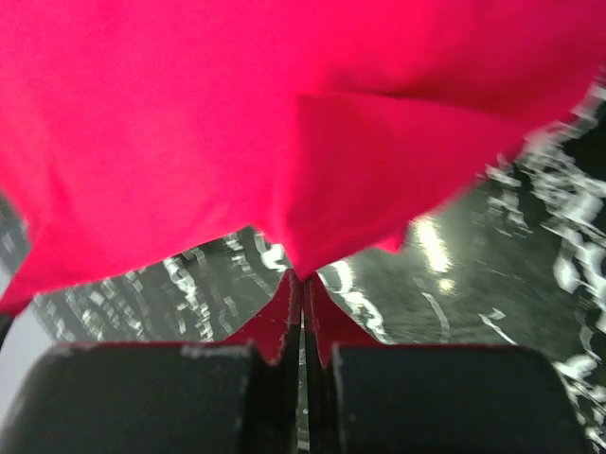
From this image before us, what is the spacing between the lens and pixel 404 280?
21.5cm

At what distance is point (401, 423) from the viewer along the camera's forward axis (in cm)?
3.0

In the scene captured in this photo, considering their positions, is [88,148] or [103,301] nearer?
[88,148]

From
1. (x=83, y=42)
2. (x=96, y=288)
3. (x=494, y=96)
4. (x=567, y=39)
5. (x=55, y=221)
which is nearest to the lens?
(x=567, y=39)

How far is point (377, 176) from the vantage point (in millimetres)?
183

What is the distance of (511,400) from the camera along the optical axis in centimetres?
3.1

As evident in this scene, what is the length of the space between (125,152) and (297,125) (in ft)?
0.562

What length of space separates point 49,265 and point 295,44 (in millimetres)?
343

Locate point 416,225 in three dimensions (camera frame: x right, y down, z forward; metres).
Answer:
(0.058, -0.003, 0.197)

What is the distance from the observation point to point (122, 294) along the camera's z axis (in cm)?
44.0

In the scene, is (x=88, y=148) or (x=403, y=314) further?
(x=88, y=148)

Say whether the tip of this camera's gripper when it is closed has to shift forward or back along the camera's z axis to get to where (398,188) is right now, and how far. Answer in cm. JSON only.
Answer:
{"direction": "forward", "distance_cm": 3.3}

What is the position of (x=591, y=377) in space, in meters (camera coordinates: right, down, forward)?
(0.140, 0.073, 0.181)

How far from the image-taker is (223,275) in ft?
1.018

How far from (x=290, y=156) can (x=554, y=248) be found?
0.445 ft

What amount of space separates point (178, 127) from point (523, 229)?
21.9cm

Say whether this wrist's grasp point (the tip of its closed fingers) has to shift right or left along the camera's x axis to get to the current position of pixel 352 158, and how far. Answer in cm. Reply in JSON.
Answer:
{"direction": "right", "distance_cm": 2.5}

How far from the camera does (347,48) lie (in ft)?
0.568

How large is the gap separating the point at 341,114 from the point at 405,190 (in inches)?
1.94

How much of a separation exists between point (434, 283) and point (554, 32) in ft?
0.413

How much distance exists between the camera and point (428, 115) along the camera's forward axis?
0.162 meters

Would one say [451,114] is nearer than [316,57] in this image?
Yes

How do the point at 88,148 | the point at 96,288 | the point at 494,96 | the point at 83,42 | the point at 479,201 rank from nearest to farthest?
the point at 494,96 < the point at 479,201 < the point at 83,42 < the point at 88,148 < the point at 96,288

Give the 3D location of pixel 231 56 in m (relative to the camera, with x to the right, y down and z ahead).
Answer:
(-0.043, -0.099, 0.210)

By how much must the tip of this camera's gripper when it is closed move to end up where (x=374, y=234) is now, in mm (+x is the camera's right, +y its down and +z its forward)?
(38, -18, 48)

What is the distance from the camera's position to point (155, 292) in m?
0.390

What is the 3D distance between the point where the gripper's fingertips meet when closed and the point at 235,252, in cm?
14.9
